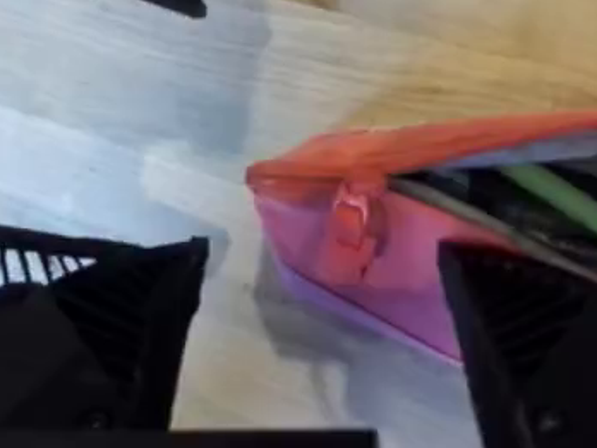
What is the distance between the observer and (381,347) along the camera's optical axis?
0.960 feet

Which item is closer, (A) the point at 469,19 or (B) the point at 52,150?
(A) the point at 469,19

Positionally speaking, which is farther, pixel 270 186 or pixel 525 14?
pixel 525 14

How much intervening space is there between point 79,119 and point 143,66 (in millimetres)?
46

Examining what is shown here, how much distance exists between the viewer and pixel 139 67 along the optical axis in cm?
32.3

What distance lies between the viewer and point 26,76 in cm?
34.4

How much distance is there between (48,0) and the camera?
338 millimetres

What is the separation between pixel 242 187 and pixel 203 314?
0.221ft

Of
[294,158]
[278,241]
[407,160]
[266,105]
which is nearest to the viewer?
[407,160]

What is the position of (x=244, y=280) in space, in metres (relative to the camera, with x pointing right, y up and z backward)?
(-0.027, -0.028, -0.312)

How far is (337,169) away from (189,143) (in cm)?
13.6

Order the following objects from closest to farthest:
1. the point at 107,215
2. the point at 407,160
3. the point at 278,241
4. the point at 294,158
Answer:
the point at 407,160 → the point at 294,158 → the point at 278,241 → the point at 107,215

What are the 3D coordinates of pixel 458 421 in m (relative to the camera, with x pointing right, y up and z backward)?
(0.072, -0.089, -0.284)

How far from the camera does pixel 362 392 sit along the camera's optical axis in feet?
0.972

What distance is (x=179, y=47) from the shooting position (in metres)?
0.316

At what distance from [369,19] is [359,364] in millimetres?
161

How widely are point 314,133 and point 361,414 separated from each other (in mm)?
134

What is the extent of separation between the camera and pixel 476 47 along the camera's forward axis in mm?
273

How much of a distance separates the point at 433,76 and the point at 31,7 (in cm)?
22.2

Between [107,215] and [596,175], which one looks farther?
[107,215]

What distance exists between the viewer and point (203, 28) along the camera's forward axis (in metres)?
0.311

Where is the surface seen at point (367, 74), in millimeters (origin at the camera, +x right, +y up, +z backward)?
(32, 69, -288)

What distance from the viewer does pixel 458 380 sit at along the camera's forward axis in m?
0.283
